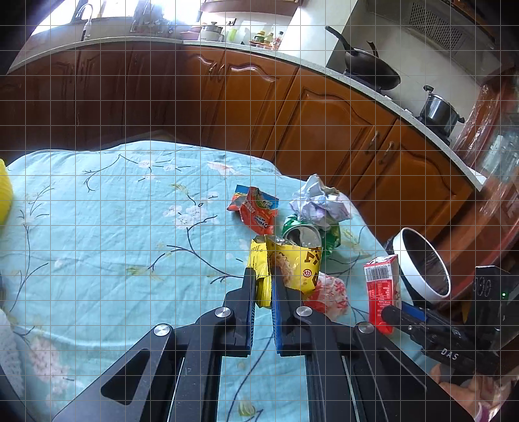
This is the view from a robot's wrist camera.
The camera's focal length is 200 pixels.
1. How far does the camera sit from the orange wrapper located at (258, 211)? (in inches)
10.7
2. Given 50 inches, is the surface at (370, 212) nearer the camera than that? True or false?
True.
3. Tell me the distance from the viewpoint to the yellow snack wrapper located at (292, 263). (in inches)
4.9
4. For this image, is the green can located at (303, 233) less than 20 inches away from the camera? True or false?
True.
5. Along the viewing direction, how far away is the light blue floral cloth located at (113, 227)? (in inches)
7.6
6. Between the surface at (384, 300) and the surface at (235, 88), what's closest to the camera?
surface at (384, 300)
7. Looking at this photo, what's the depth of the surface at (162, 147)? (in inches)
18.0
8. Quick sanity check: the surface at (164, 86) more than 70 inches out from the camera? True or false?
False.
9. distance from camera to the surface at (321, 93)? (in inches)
27.4
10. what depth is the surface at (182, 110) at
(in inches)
45.5
